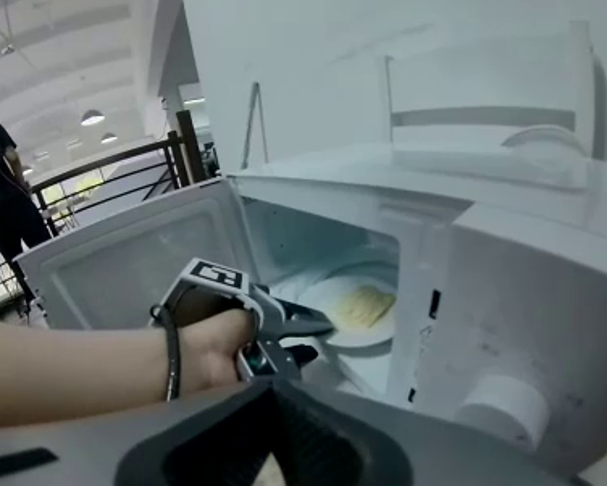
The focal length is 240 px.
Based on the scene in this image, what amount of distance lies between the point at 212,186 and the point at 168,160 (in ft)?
8.499

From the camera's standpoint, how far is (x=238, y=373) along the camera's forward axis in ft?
0.590

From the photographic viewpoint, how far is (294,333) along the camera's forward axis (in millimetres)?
239

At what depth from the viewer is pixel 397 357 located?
17.6 centimetres

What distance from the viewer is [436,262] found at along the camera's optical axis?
128 millimetres

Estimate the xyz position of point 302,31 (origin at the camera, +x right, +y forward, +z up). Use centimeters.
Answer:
(1.2, 54.8, 56.5)

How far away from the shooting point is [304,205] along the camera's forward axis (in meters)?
0.223

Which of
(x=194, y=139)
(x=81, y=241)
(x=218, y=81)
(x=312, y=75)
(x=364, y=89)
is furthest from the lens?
(x=194, y=139)

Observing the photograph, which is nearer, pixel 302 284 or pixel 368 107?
pixel 302 284

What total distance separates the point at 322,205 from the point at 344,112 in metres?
0.466

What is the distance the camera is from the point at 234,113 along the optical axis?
3.396 ft

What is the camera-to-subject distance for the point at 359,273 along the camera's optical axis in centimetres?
41.6

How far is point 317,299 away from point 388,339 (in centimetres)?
12.6

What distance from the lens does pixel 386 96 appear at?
43.3 centimetres

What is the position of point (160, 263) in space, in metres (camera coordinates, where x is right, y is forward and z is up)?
(-0.211, 0.324, -0.030)

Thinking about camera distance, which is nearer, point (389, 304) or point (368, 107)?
point (389, 304)

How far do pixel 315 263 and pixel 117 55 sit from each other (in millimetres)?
6123

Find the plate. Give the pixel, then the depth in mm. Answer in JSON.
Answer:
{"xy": [343, 322], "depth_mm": 323}

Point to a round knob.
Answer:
(502,409)
